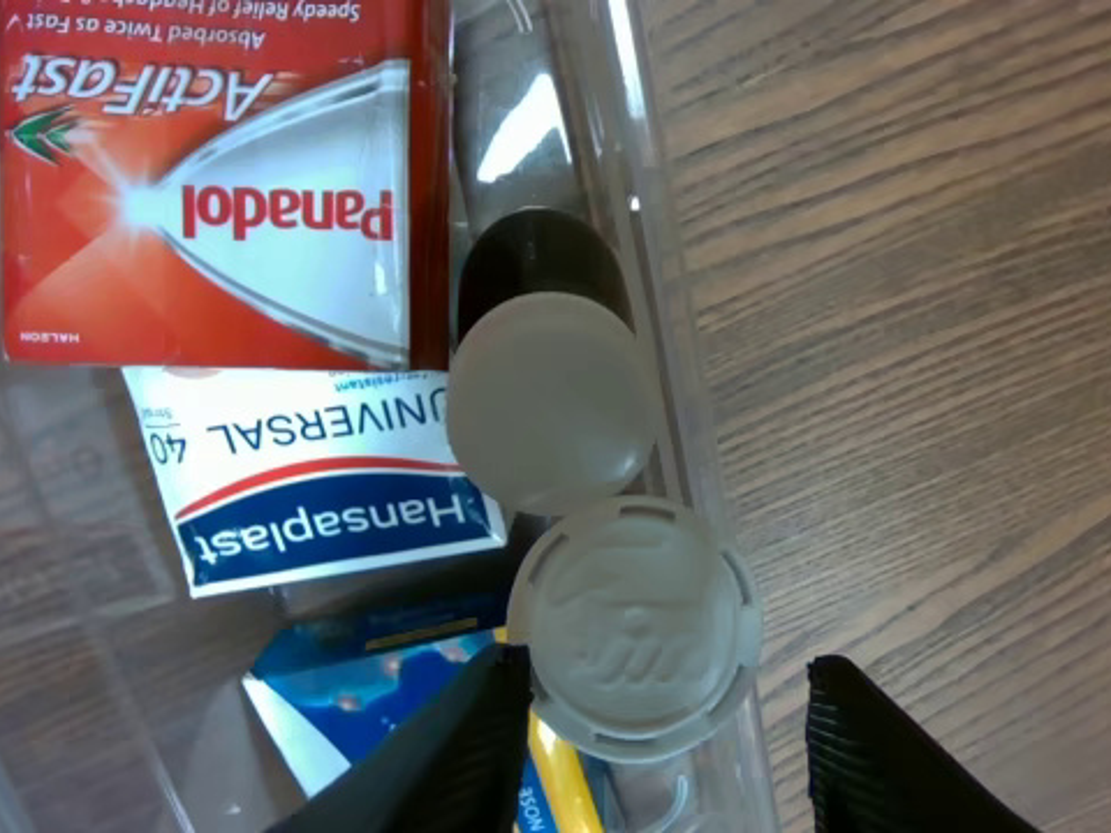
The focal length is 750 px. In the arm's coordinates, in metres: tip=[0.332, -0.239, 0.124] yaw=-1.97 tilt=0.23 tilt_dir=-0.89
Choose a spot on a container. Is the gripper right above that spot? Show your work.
Container: at (84, 667)
Where the gripper would land: (656, 679)
Offset right in the image ≈ -0.161 m
Offset up in the image ≈ -0.074 m
Image right, in the arm's axes = (cos(yaw), sin(yaw)) = (cos(-1.97), sin(-1.97)) = (-0.389, -0.921)
Image up, in the arm's axes = (-sin(yaw), cos(yaw)) = (0.921, -0.389)
Move = offset right × image right + offset up × image up = -0.161 × (-0.389, -0.921) + (-0.074) × (0.921, -0.389) = (-0.006, 0.177) m
New position = tip + move = (0.332, -0.239) + (-0.006, 0.177) = (0.326, -0.062) m
Distance to move = √((-0.006)² + 0.177²) = 0.177 m
Lined up (within 0.02 m)? 0.177 ≥ 0.02, so no
